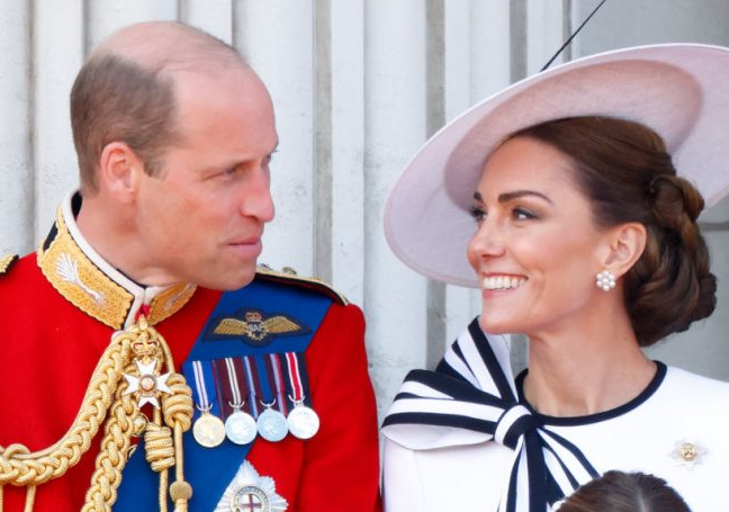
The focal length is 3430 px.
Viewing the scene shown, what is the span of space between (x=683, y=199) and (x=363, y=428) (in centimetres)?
70

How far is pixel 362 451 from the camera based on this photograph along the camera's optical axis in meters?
5.82

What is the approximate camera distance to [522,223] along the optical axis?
5.86m

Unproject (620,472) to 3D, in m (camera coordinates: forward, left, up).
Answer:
(4.97, -0.37, -0.31)

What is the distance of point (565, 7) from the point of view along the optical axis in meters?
8.29

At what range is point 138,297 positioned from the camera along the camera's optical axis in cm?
561

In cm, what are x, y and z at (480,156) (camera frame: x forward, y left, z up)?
(627, -21, 18)

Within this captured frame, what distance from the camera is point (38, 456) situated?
5.29 metres

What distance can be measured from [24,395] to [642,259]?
3.90 ft

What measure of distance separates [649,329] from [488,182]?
0.41 metres

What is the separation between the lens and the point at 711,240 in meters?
9.00

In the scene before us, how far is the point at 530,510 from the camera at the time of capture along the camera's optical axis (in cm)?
565

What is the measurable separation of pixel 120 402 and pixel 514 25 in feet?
9.26

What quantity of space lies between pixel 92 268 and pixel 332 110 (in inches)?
84.8

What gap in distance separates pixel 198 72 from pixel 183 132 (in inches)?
5.1

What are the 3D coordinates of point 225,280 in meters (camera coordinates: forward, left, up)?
(5.55, 0.23, -0.04)

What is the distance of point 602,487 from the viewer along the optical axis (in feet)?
15.7

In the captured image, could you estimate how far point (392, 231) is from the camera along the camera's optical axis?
21.2ft
